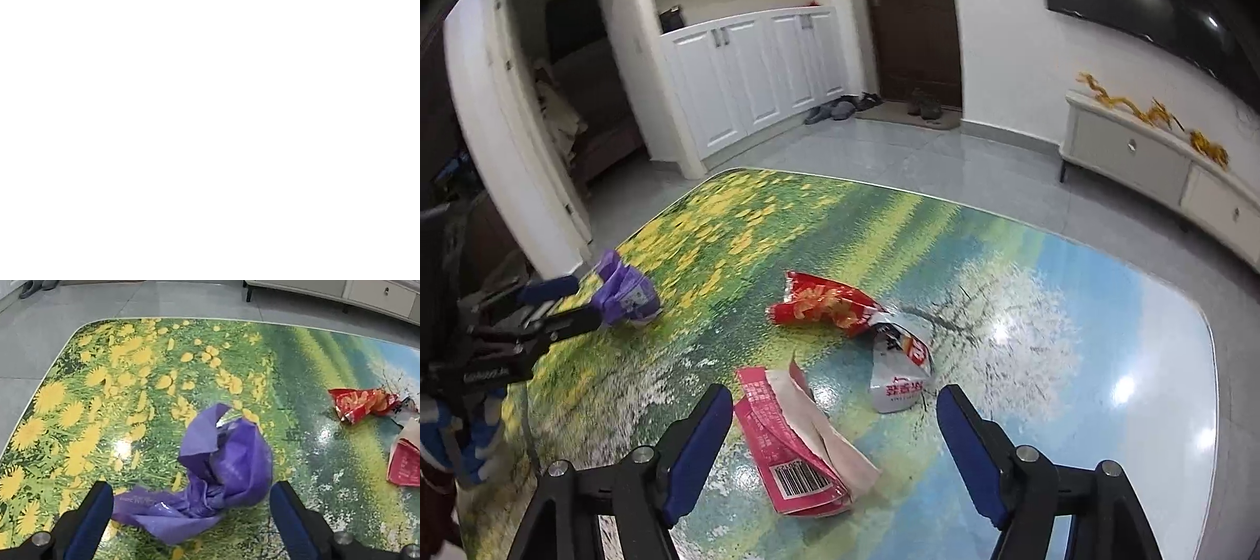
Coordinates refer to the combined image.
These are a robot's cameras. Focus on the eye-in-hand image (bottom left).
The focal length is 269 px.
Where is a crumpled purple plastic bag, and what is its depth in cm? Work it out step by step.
Pixel: (218, 472)
Endpoints: (152, 535), (258, 428)
Span in pixels = sqrt((258 - 152)**2 + (535 - 428)**2) = 151 px
Real span ~ 6.7 cm
Depth = focal length * real span / span in pixels = 269 * 6.7 / 151 = 11.9 cm
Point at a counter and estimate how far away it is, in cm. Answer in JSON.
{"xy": [118, 363], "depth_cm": 25.5}
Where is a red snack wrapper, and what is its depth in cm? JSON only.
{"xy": [362, 402], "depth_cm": 19.6}
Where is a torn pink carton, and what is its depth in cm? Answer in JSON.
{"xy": [415, 464], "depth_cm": 15.3}
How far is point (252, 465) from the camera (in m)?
0.107
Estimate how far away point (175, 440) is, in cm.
19.2
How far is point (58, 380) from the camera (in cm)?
23.8
